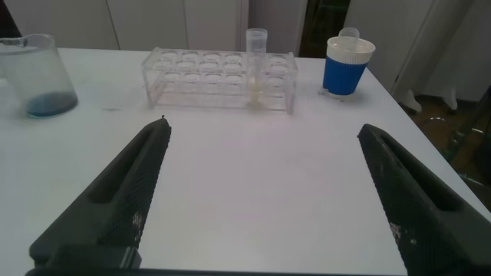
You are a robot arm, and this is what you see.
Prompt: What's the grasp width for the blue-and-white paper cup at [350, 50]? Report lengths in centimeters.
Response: 6.5 centimeters

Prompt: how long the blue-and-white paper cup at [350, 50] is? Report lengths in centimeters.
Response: 9.8 centimeters

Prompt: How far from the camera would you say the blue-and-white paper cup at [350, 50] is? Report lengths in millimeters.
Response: 406 millimeters

